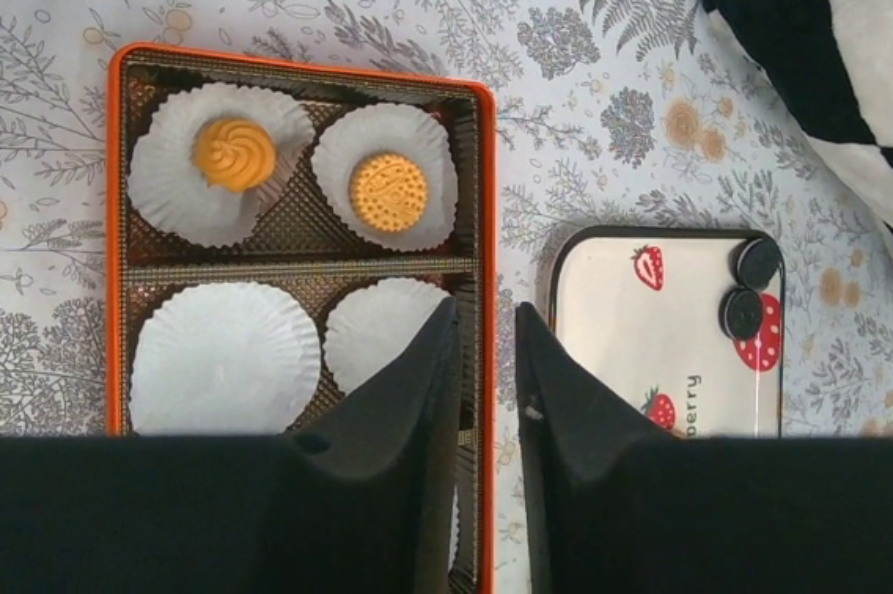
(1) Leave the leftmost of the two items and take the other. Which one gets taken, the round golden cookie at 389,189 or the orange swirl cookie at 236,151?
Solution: the round golden cookie
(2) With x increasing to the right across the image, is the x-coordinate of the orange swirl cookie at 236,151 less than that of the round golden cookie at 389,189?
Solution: yes
